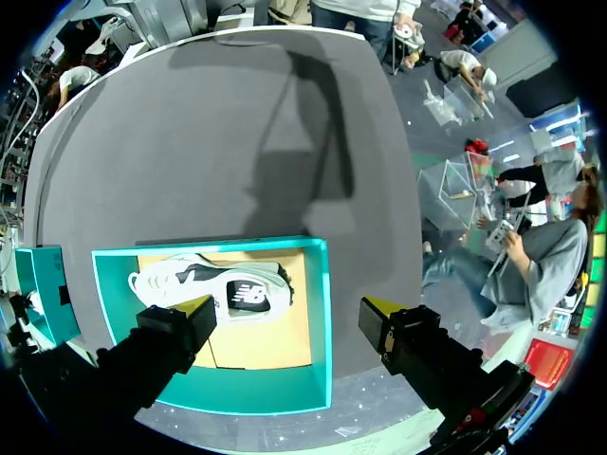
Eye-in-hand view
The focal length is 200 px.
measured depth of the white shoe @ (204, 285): 25.8 centimetres
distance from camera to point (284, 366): 35.7 centimetres
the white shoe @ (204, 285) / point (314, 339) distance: 21.5 centimetres
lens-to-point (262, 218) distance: 36.8 centimetres
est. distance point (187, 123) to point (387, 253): 52.1 centimetres
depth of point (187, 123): 35.0 centimetres
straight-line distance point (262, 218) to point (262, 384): 33.4 centimetres
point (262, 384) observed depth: 30.3 centimetres
